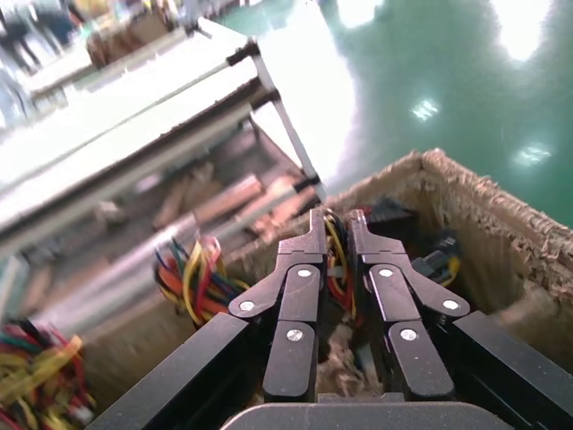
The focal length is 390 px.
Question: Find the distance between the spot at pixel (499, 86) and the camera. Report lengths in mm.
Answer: 2001

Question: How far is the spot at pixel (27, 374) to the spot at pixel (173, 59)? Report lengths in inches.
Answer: 47.1

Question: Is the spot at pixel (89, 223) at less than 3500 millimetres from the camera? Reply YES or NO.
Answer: YES

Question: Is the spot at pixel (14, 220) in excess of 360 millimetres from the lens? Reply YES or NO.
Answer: YES

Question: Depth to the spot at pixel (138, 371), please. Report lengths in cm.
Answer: 25.6

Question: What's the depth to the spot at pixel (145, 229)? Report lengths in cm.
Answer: 145.8

